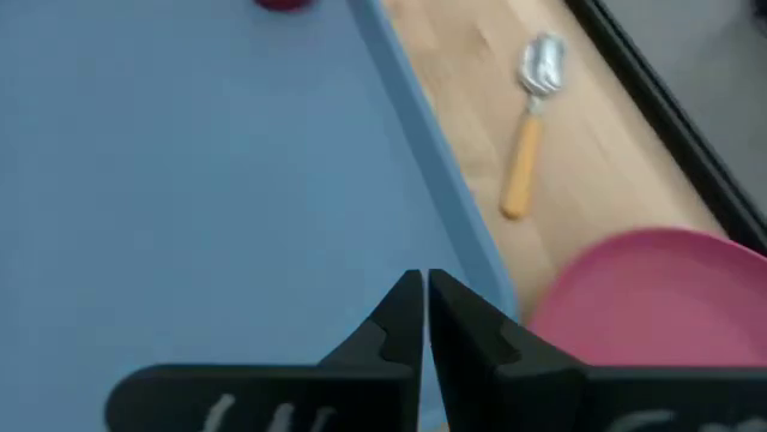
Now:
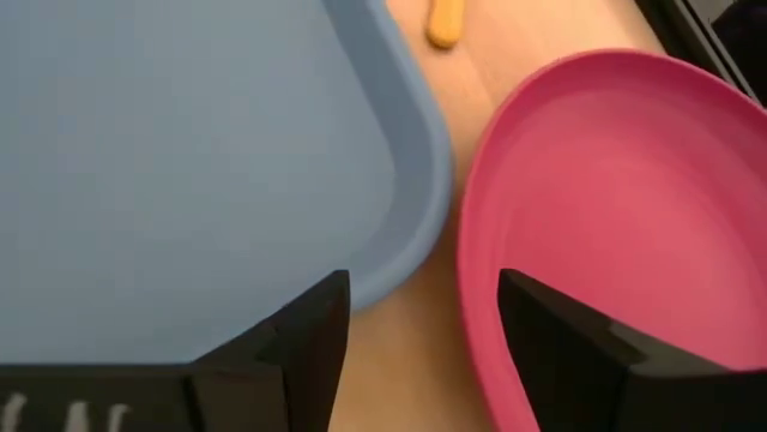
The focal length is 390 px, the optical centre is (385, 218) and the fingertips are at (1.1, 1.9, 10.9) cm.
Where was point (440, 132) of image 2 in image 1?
[504, 277]
